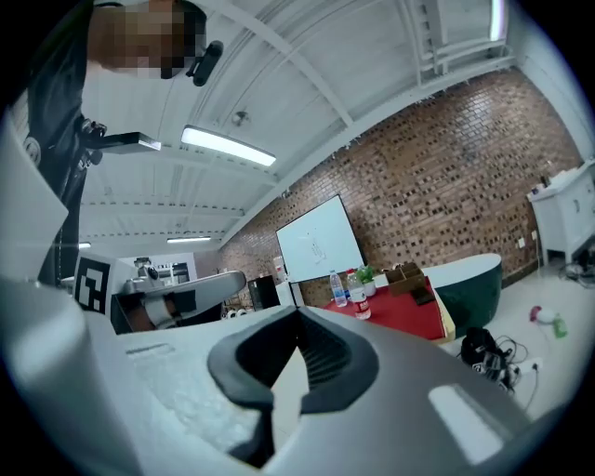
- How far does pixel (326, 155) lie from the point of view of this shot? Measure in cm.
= 203.1
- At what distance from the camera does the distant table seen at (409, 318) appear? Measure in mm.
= 394
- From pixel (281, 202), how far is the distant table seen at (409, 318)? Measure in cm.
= 262.1
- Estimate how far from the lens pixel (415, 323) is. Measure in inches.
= 13.9
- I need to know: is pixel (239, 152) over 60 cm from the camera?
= yes
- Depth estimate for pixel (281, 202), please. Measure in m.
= 2.702
